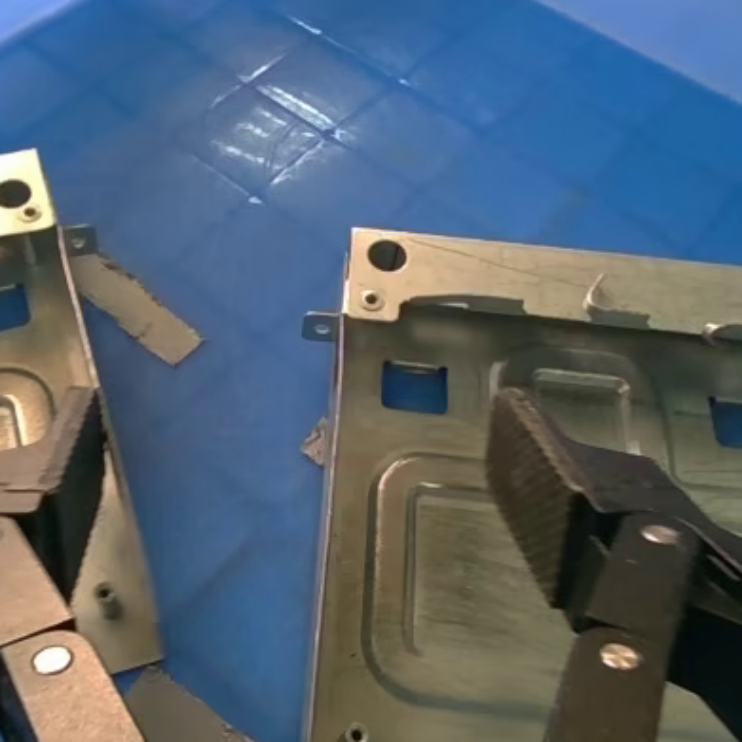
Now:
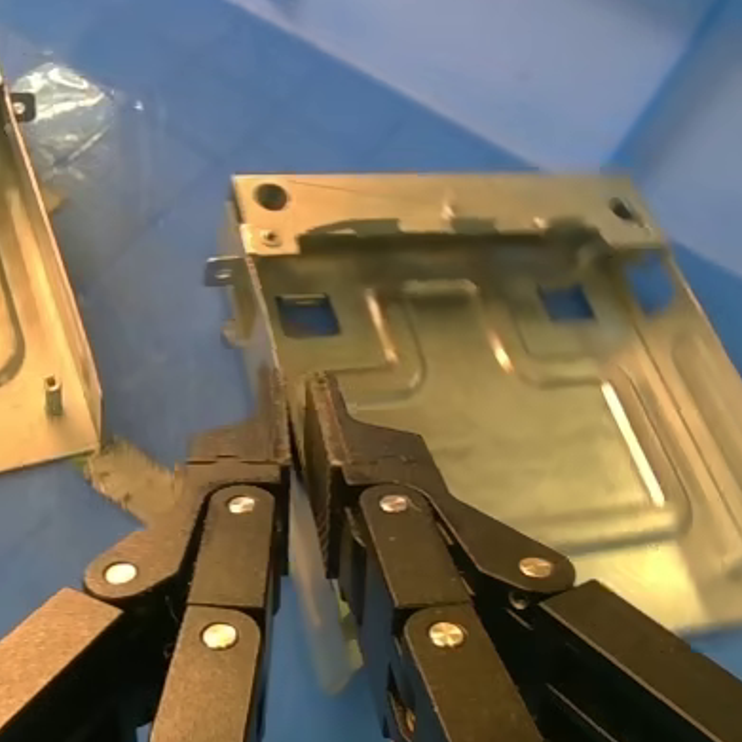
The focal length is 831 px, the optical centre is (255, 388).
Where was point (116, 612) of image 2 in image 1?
on the gripper
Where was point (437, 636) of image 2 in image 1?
on the gripper
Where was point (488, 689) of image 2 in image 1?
on the gripper
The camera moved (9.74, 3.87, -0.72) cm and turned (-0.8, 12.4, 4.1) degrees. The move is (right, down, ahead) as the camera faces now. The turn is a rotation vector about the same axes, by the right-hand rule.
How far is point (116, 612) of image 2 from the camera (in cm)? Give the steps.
Match in image 1: it moves with the camera, so can't triangulate
Estimated depth ≈ 9.3 cm
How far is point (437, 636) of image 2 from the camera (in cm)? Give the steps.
Match in image 1: it moves with the camera, so can't triangulate
Estimated depth ≈ 8.7 cm
